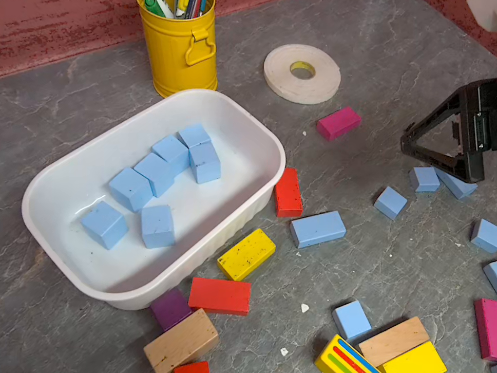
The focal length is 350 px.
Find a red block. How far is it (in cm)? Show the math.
Location: (217, 296)
Edge pixels: (190, 293), (249, 299)
Apparent size = √((249 − 190)² + (299 − 293)²) = 59 px
Actual size ≈ 6.0 cm
Distance from the camera = focal length × actual size ÷ apparent size = 350 × 6.0 ÷ 59 = 35.6 cm
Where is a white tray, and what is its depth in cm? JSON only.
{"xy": [128, 274], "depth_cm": 36.0}
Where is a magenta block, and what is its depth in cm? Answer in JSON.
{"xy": [491, 311], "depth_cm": 38.0}
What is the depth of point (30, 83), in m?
0.472
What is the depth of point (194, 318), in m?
0.320
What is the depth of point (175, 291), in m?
0.330
